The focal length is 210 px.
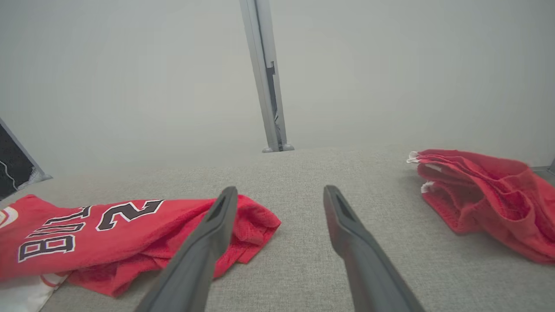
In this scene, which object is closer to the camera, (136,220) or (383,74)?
(136,220)

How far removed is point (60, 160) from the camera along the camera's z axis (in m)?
0.835

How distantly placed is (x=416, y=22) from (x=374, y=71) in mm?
146

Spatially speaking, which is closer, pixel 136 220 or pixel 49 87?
pixel 136 220

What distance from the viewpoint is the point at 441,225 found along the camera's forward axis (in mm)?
223

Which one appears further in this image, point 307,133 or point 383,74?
point 307,133

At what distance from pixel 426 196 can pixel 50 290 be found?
43.7 cm

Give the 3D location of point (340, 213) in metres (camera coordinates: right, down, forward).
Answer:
(0.026, 0.016, 0.085)

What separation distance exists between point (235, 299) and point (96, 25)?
80.7 cm

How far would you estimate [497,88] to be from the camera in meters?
0.588

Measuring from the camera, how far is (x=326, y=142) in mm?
737

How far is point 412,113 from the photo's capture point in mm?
653

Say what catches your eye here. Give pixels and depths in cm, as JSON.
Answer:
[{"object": "pale grey metal post", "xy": [265, 78], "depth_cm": 63.8}]

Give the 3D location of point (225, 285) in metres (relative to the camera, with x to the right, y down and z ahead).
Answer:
(-0.048, 0.106, 0.200)

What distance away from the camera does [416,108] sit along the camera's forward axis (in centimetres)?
64.5

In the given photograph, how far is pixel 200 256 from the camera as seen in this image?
7.0 centimetres

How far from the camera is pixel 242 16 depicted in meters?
0.551

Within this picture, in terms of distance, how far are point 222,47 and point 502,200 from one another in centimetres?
66.1
